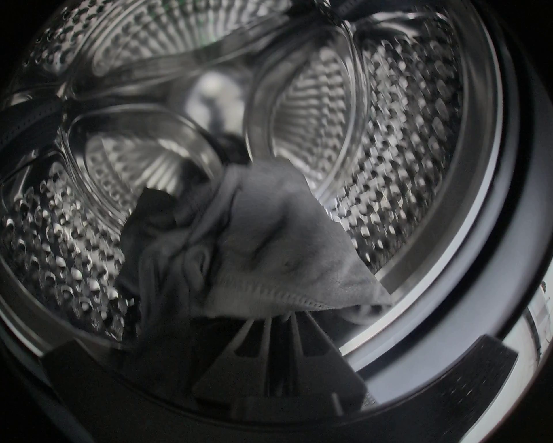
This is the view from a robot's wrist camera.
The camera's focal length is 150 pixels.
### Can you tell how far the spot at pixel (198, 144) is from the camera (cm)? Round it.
15 cm

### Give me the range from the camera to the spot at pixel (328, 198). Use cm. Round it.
29 cm

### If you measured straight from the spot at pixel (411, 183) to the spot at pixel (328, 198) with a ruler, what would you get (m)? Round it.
0.15 m

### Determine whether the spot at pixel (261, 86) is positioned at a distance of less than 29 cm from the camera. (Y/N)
Y

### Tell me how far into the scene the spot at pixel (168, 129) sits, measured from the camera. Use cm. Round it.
14 cm

